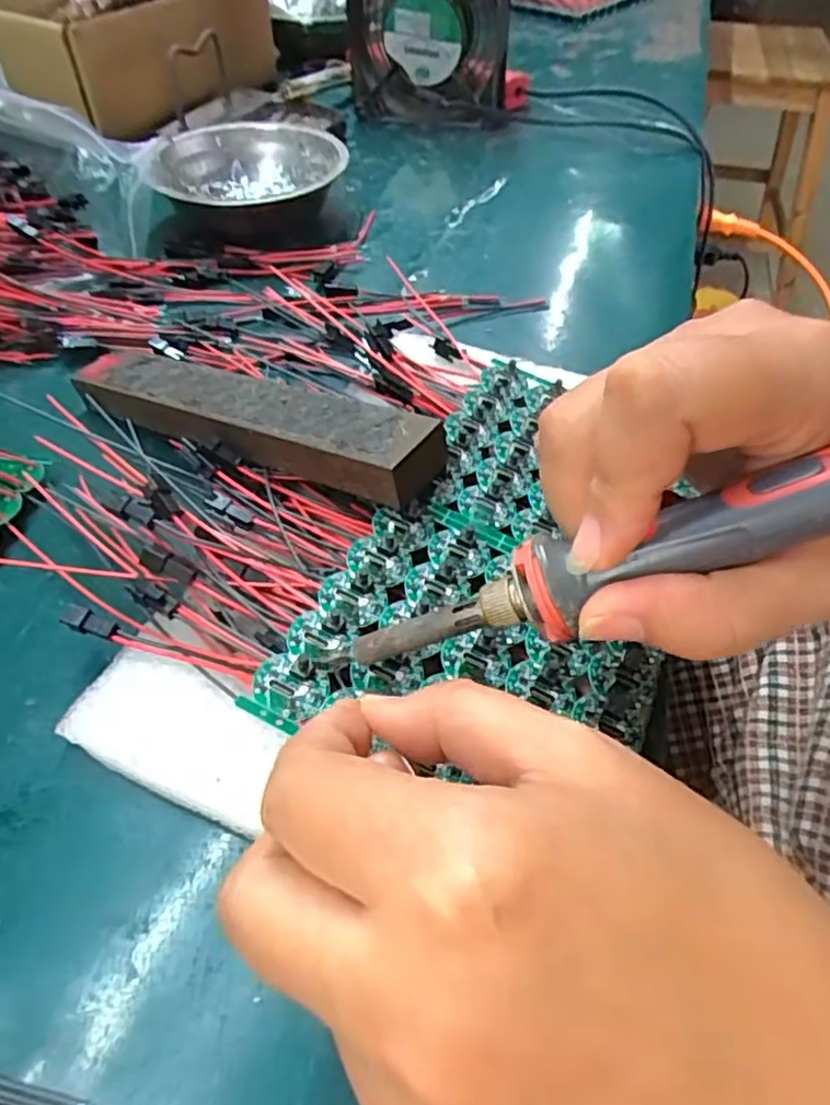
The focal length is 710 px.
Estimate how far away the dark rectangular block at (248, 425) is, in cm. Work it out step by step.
Opposite edges: (85, 366), (440, 472)
True size ≈ 15.2 cm
Size in pixels = √((440 − 85)² + (472 − 366)²) = 370 px
Depth = focal length × true size / size in pixels = 710 × 15.2 / 370 = 29.2 cm
